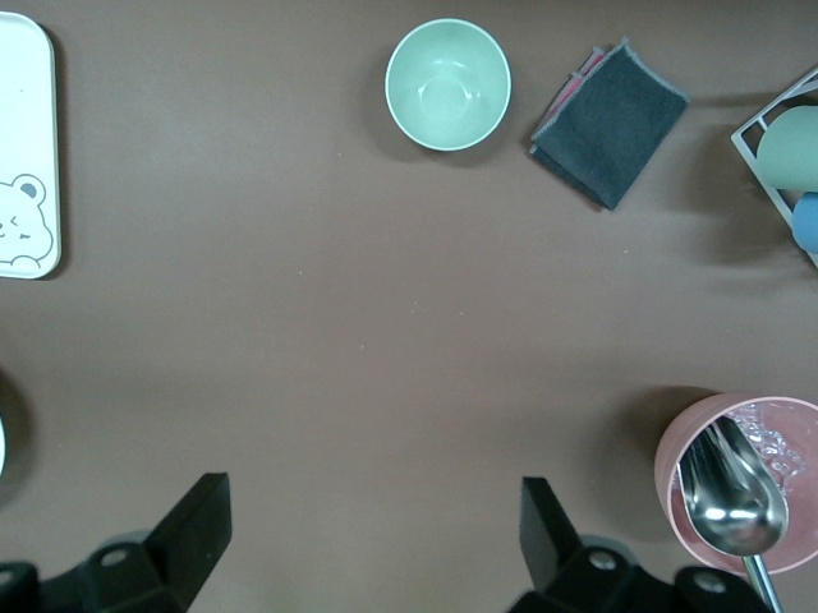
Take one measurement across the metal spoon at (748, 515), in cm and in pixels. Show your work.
Actual span: about 8.9 cm
Edge pixels: (708, 542), (781, 494)
Span in pixels = sqrt((781 - 708)^2 + (542 - 494)^2) = 87 px
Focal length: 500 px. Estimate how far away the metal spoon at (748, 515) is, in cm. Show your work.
Distance = focal length * actual span / span in pixels = 500 * 8.9 / 87 = 51.1 cm
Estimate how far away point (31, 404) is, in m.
0.567
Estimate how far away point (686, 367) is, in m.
0.571
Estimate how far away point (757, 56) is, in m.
0.517
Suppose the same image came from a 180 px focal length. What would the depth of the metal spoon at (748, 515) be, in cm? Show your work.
Distance = focal length * actual span / span in pixels = 180 * 8.9 / 87 = 18.4 cm
